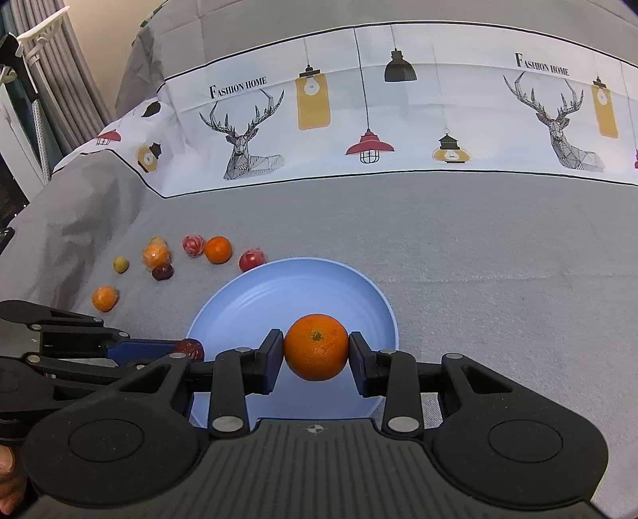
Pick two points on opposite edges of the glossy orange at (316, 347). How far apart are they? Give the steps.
Physical size ~ 3.2 cm
Edges: (316, 313), (316, 381)
Size in pixels = 381 - 313 = 68 px
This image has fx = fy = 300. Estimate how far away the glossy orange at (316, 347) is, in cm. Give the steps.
Distance from the camera = focal length * physical size / size in pixels = 300 * 3.2 / 68 = 14.1 cm
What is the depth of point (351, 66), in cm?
45.4
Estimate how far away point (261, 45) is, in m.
0.468
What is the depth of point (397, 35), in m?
0.405
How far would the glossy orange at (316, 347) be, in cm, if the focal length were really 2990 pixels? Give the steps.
Distance from the camera = focal length * physical size / size in pixels = 2990 * 3.2 / 68 = 140.7 cm
